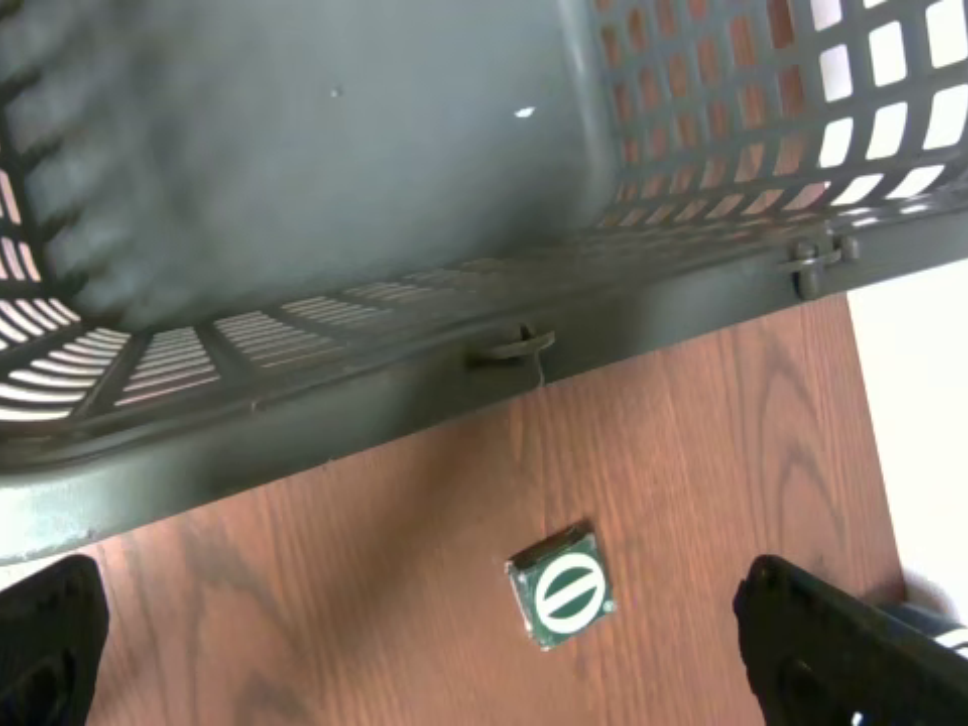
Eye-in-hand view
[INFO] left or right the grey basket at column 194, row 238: Left
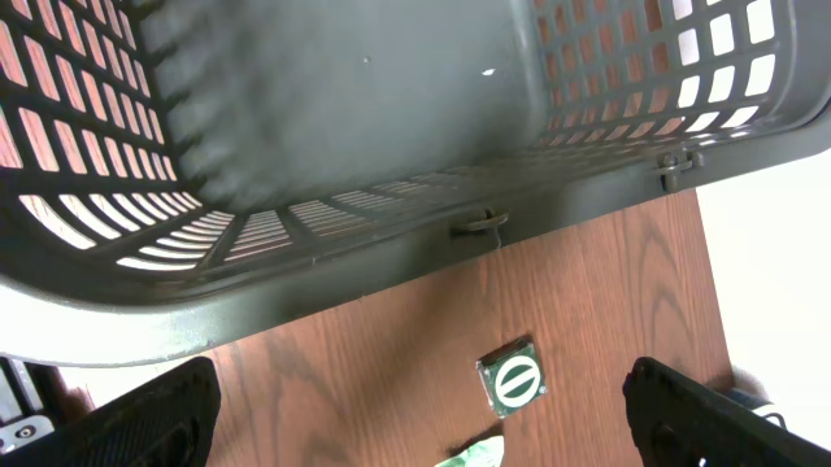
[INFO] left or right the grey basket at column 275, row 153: Left
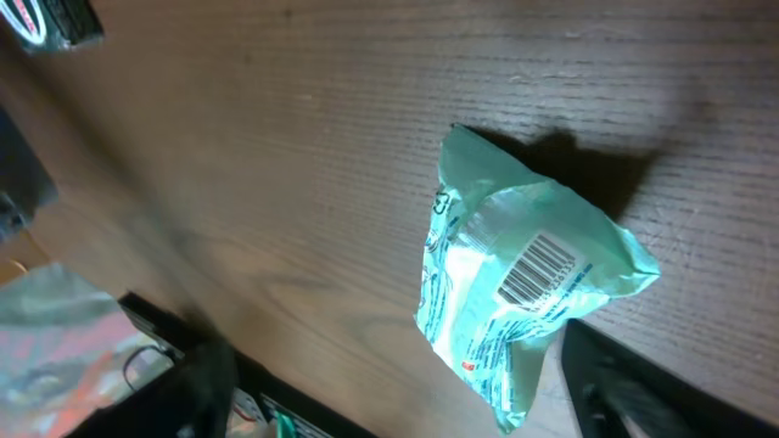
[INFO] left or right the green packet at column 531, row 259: Right
